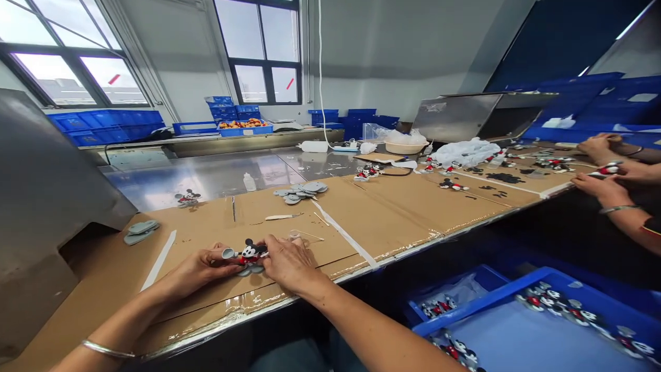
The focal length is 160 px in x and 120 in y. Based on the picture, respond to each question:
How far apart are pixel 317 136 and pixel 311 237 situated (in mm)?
1359

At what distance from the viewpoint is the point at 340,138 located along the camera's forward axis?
1583 millimetres

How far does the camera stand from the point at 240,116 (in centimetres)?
243.1

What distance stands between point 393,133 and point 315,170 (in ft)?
1.833

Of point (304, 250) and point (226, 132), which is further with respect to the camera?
point (226, 132)

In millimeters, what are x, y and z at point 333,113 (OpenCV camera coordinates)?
(24, -1801, 3131)

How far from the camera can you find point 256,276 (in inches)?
10.75

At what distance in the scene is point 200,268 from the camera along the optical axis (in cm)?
22.6

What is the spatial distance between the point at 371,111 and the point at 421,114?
2670 millimetres

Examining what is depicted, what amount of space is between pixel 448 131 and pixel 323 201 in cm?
104.2

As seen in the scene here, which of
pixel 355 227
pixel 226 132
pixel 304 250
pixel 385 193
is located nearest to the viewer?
pixel 304 250

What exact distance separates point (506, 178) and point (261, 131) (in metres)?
1.349

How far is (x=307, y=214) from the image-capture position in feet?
1.451

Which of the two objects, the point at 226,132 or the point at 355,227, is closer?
the point at 355,227

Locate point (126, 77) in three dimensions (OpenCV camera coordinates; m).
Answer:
(-3.980, -2.823, 2.575)

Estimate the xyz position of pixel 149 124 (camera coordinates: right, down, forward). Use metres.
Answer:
(-1.357, -0.616, 1.017)

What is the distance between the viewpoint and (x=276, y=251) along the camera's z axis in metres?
0.246

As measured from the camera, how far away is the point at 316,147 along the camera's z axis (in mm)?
1074

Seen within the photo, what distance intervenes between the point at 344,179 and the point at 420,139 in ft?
2.302

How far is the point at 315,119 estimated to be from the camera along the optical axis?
10.705ft

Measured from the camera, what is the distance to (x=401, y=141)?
3.379 feet

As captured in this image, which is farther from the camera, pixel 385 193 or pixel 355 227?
pixel 385 193

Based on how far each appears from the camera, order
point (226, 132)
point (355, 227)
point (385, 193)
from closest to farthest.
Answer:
point (355, 227), point (385, 193), point (226, 132)
